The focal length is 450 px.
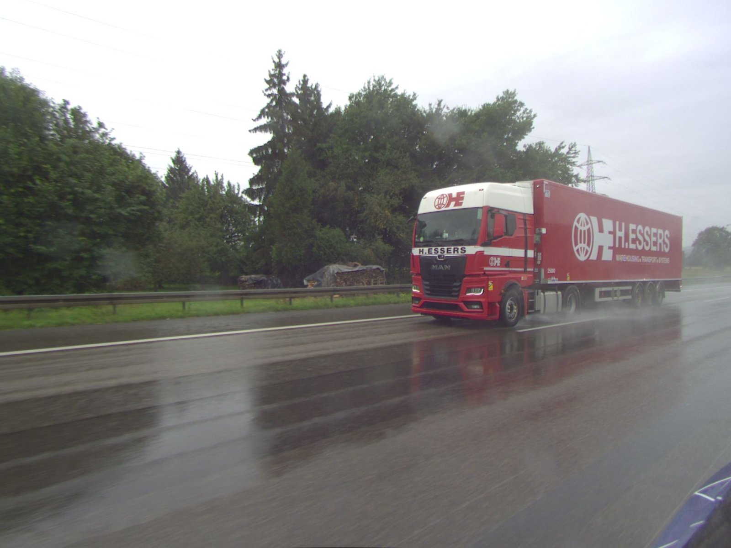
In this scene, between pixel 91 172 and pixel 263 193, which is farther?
pixel 263 193

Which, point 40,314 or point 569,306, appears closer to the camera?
point 40,314

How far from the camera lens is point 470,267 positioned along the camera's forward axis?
1195 centimetres

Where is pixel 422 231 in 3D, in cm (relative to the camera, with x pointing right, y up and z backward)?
(165, 120, -1320)

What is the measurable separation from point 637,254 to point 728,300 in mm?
6462

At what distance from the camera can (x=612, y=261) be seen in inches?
645

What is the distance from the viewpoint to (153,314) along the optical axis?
12.8 meters

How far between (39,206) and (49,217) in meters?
0.75

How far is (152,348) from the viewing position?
8168mm

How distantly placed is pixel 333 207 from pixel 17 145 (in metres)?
22.7

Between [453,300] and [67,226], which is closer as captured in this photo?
[453,300]

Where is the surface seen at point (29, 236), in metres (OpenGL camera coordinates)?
(-11.10, 1.18, -14.50)

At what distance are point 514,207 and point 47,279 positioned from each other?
15472mm

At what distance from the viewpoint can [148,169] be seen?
62.2 ft

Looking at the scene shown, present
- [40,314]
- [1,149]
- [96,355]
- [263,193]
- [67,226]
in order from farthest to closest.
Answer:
[263,193] > [67,226] > [1,149] > [40,314] > [96,355]

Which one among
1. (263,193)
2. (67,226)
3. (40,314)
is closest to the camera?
(40,314)

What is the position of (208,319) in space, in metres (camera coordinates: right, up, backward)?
(-4.40, -1.23, -12.51)

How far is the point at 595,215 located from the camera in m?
15.2

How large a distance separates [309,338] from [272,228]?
28.2m

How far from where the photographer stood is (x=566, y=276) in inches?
554

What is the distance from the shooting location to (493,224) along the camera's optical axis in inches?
457

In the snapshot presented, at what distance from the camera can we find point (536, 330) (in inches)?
442

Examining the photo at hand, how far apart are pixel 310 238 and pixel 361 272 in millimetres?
5274
